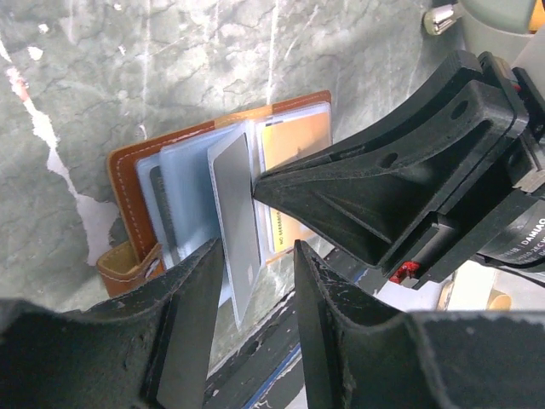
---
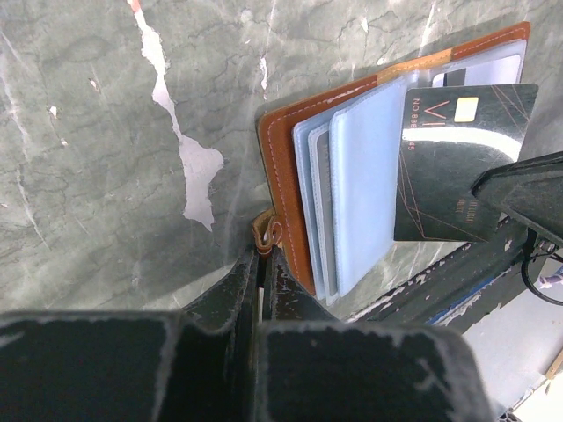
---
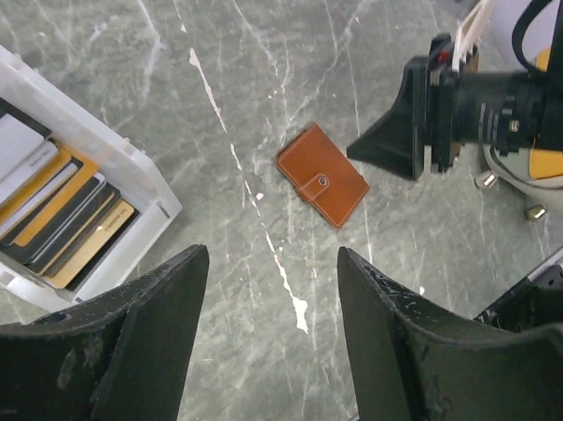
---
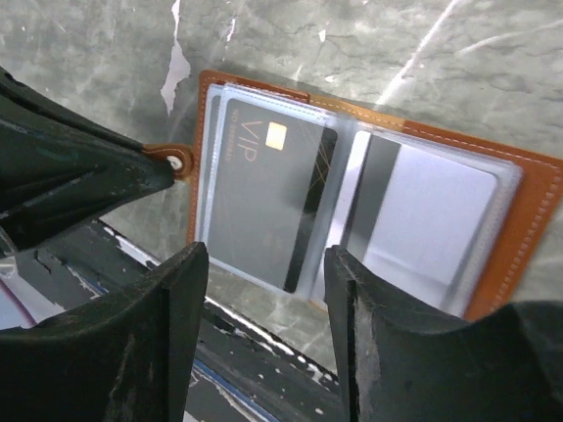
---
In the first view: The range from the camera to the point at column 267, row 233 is 217 millimetres.
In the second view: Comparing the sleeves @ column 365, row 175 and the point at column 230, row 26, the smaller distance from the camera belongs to the point at column 230, row 26.
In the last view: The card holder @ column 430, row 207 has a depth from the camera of 147 millimetres.
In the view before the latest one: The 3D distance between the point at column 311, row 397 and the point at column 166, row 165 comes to 274 millimetres.
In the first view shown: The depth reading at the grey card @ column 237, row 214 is 169 millimetres.
